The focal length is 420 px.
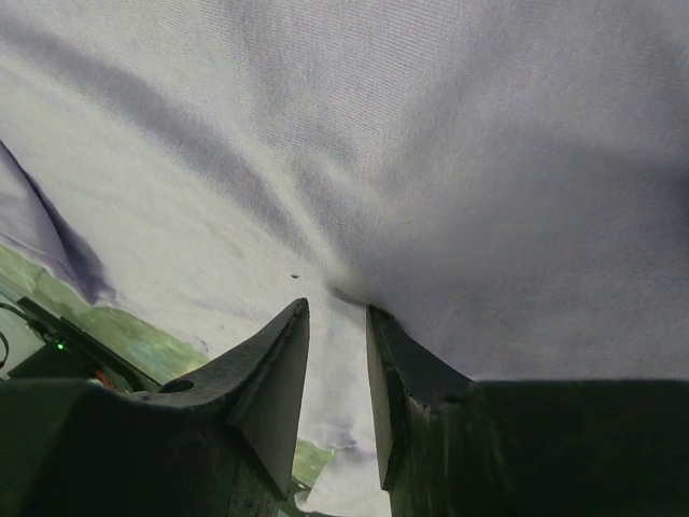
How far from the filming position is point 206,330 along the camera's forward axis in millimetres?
237

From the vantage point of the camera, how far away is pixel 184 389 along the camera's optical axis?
7.3cm

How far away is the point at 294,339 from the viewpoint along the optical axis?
0.12 meters

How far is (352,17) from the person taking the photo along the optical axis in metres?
0.08

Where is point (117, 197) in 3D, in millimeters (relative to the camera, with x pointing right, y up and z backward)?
(-106, 27, -190)

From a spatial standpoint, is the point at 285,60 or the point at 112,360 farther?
the point at 112,360

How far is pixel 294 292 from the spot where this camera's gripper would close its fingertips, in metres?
0.02

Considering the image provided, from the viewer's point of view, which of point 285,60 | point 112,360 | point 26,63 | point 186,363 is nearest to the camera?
point 285,60

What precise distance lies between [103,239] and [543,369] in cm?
22.8

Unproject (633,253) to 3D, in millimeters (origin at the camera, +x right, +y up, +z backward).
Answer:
(56, 1, -84)

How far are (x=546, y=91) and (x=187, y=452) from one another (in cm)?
7.9

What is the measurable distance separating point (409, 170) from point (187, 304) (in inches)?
6.69

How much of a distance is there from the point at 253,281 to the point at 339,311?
4.2 centimetres

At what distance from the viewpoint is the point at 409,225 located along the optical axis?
10.9 centimetres

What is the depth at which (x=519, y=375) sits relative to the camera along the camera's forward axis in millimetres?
124

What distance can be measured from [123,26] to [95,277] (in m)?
0.21

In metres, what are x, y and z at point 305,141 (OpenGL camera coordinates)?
(-0.012, 0.029, -0.109)

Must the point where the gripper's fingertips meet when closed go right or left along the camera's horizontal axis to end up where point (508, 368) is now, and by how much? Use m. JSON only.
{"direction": "right", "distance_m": 0.051}

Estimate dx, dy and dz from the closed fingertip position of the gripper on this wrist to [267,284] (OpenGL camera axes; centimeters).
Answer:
(-2.9, 0.7, -1.9)

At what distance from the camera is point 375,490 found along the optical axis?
9.64 inches

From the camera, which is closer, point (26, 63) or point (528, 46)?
point (528, 46)

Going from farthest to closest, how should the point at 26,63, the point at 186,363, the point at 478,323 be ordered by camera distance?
the point at 186,363, the point at 26,63, the point at 478,323

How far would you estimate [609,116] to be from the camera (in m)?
0.07

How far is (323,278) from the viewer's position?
14.4 cm

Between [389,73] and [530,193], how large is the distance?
1.49 inches

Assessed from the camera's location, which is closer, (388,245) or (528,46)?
(528,46)

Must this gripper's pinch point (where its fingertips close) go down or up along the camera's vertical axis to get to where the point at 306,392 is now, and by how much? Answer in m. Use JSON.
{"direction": "down", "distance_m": 0.051}
